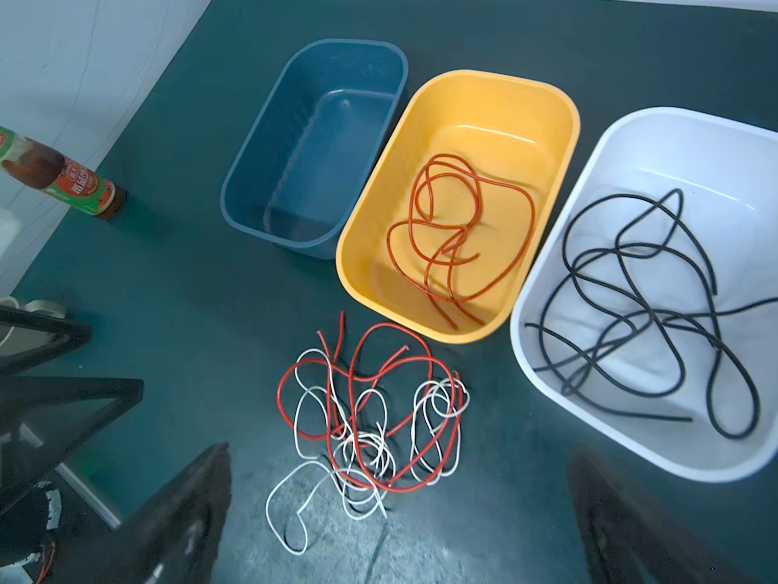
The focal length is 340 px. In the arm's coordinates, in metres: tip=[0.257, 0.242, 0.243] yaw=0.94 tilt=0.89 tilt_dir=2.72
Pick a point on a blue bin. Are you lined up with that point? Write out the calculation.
Blue bin: at (307, 157)
Where the gripper would land, going straight down: (458, 441)
Gap right in the image ≈ -0.175 m
Gap up in the image ≈ 0.316 m
Image right, in the arm's axes = (cos(yaw), sin(yaw)) = (cos(0.94), sin(0.94)) = (0.590, 0.808)
Image up, in the arm's axes = (-sin(yaw), cos(yaw)) = (-0.808, 0.590)
Move = gap right * image right + gap up * image up = -0.175 * (0.590, 0.808) + 0.316 * (-0.808, 0.590) = (-0.359, 0.045) m
Target = tip + move = (0.257, 0.242) + (-0.359, 0.045) = (-0.102, 0.287) m
Length of the move = sqrt((-0.359)^2 + 0.045^2) = 0.362 m
Lined up (within 0.02 m)? 0.362 >= 0.02, so no
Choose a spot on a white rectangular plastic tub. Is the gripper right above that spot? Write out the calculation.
White rectangular plastic tub: at (773, 204)
Where the gripper would land, going straight down: (458, 441)
Gap right in the image ≈ 0.269 m
Gap up in the image ≈ 0.169 m
Image right, in the arm's axes = (cos(yaw), sin(yaw)) = (cos(0.94), sin(0.94)) = (0.590, 0.808)
Image up, in the arm's axes = (-sin(yaw), cos(yaw)) = (-0.808, 0.590)
Move = gap right * image right + gap up * image up = 0.269 * (0.590, 0.808) + 0.169 * (-0.808, 0.590) = (0.022, 0.317) m
Target = tip + move = (0.257, 0.242) + (0.022, 0.317) = (0.279, 0.559) m
Length of the move = sqrt(0.022^2 + 0.317^2) = 0.318 m
Lined up (within 0.02 m)? 0.318 >= 0.02, so no
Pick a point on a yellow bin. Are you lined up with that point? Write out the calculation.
Yellow bin: at (504, 120)
Where the gripper would land, going straight down: (458, 441)
Gap right in the image ≈ 0.073 m
Gap up in the image ≈ 0.306 m
Image right, in the arm's axes = (cos(yaw), sin(yaw)) = (cos(0.94), sin(0.94)) = (0.590, 0.808)
Image up, in the arm's axes = (-sin(yaw), cos(yaw)) = (-0.808, 0.590)
Move = gap right * image right + gap up * image up = 0.073 * (0.590, 0.808) + 0.306 * (-0.808, 0.590) = (-0.204, 0.240) m
Target = tip + move = (0.257, 0.242) + (-0.204, 0.240) = (0.053, 0.482) m
Length of the move = sqrt((-0.204)^2 + 0.240^2) = 0.315 m
Lined up (within 0.02 m)? 0.315 >= 0.02, so no
